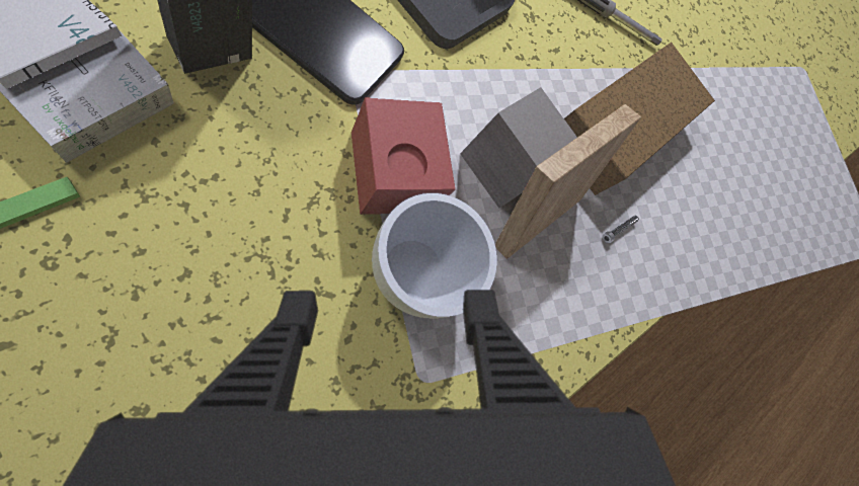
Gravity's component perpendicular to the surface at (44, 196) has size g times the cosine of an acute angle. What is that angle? ~0 degrees
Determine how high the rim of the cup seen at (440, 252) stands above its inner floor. ~5.0 centimetres
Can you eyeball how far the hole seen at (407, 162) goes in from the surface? ~0.4 centimetres
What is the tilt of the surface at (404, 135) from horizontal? ~0 degrees
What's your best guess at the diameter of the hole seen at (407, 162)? ~2.6 centimetres
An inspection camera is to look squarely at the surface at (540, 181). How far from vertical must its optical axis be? ~90 degrees
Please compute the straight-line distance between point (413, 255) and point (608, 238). ~17.2 centimetres
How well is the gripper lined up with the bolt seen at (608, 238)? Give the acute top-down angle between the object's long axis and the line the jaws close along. ~32 degrees
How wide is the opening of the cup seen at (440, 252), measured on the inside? ~6.6 centimetres
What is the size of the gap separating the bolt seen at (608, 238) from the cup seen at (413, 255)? ~13.7 centimetres
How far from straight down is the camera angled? ~25 degrees
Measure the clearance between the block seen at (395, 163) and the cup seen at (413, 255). ~0.5 centimetres
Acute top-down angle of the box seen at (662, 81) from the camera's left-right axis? ~39 degrees
